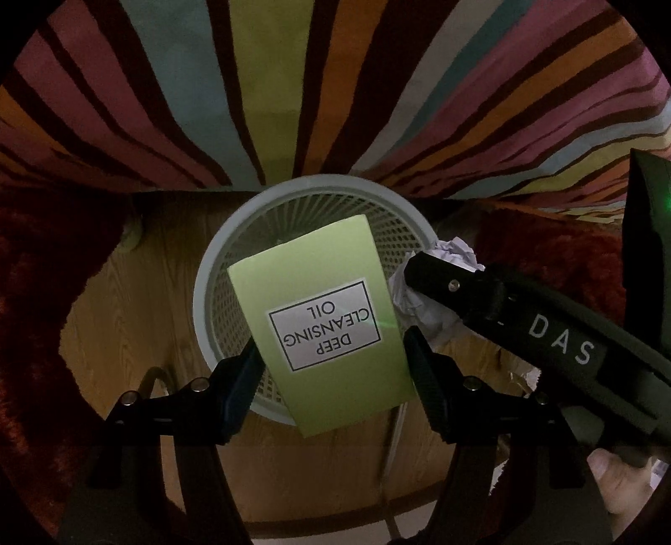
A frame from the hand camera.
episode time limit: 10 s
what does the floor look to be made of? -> wood or wood-look laminate
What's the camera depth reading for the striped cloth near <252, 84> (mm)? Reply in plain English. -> Seen from the camera, the striped cloth near <252, 84> lies at a depth of 88 millimeters.
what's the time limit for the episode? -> The episode time limit is 10 s.
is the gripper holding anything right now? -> Yes, it's holding a light green box labelled deep cleansing oil.
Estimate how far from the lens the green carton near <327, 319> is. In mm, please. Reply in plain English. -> The green carton near <327, 319> is at a depth of 89 millimeters.
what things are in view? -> green box, basket, crumpled paper, striped fabric, red fluffy material, floor, gripper, part of a hand
